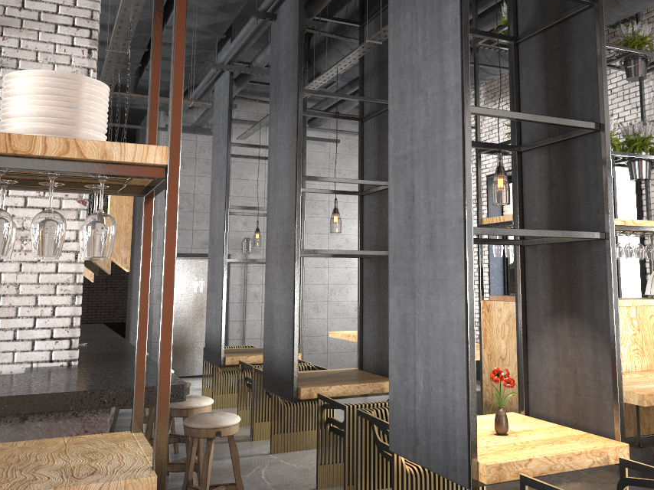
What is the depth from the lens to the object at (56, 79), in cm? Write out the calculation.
Edges: (2, 79), (106, 84)
Physical size parallel to the image plane ≈ 35.9 cm
Size in pixels = √((106 - 2)² + (84 - 79)²) = 104 px
Focal length ≈ 680 px
Depth = focal length × physical size / size in pixels = 680 × 35.9 / 104 = 234.7 cm
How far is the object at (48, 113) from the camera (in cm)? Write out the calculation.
Edges: (0, 111), (107, 118)
Physical size parallel to the image plane ≈ 37.0 cm
Size in pixels = √((107 - 0)² + (118 - 111)²) = 107 px
Depth = focal length × physical size / size in pixels = 680 × 37.0 / 107 = 235.1 cm
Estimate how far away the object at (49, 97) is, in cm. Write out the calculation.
Edges: (1, 94), (108, 96)
Physical size parallel to the image plane ≈ 37.1 cm
Size in pixels = √((108 - 1)² + (96 - 94)²) = 107 px
Depth = focal length × physical size / size in pixels = 680 × 37.1 / 107 = 235.8 cm
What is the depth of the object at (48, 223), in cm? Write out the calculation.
Edges: (49, 177), (49, 260)
Physical size parallel to the image plane ≈ 29.2 cm
Size in pixels = 260 - 177 = 83 px
Depth = focal length × physical size / size in pixels = 680 × 29.2 / 83 = 239.2 cm
